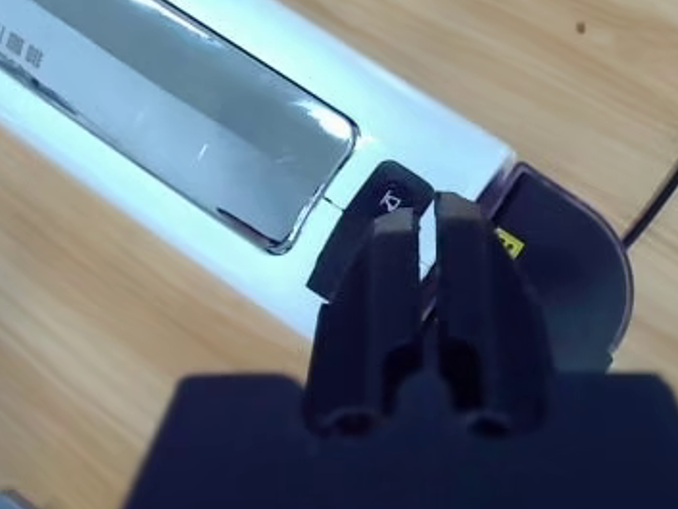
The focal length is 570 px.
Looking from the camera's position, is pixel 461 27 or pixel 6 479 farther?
pixel 6 479

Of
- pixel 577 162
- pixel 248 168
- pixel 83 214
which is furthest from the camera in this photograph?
pixel 83 214

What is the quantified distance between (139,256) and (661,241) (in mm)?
368

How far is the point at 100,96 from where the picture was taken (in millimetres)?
198

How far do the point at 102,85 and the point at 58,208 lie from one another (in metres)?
0.294

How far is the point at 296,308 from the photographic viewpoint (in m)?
0.194

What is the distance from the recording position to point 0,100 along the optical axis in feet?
0.724

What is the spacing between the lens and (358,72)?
0.634 feet

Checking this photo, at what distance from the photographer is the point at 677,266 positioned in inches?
13.74

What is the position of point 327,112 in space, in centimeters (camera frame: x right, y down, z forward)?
(-0.4, -4.5, 18.1)

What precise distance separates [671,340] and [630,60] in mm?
190

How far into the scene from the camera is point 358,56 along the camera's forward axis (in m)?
0.202

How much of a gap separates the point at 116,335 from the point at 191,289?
66mm

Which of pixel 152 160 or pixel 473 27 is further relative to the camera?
pixel 473 27

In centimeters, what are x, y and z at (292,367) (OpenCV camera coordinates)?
(-3.2, 8.0, 41.3)

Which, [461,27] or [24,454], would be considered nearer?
[461,27]

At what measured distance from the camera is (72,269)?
45.6 centimetres

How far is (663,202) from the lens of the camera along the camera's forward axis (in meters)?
0.349

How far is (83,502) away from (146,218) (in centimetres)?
32.7

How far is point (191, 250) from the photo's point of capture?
210 mm

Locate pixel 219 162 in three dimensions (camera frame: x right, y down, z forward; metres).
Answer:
(-0.037, -0.029, 0.188)

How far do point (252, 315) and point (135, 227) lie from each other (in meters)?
0.111

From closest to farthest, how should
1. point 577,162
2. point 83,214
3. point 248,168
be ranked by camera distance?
point 248,168
point 577,162
point 83,214
